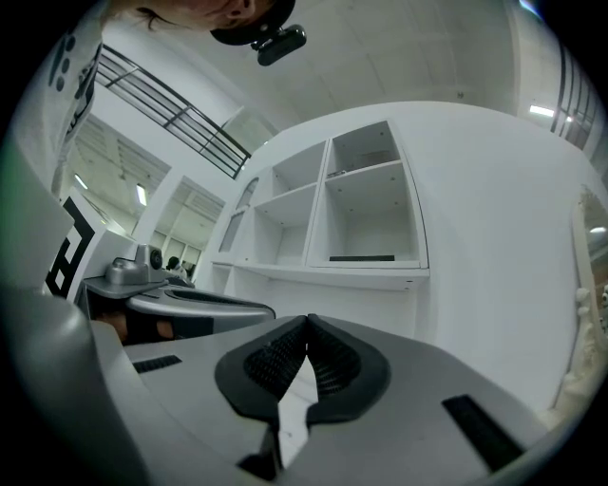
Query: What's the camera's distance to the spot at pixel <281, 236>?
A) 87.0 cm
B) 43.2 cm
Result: A) 87.0 cm
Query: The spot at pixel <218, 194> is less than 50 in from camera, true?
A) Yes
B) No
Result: B) No
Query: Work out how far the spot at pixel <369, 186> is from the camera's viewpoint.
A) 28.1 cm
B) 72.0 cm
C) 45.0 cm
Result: C) 45.0 cm
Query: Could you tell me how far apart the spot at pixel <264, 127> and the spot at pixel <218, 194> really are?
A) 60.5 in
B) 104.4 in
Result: B) 104.4 in
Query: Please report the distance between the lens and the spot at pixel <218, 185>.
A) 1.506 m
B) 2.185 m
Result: B) 2.185 m
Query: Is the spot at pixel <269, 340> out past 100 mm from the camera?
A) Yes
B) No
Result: B) No
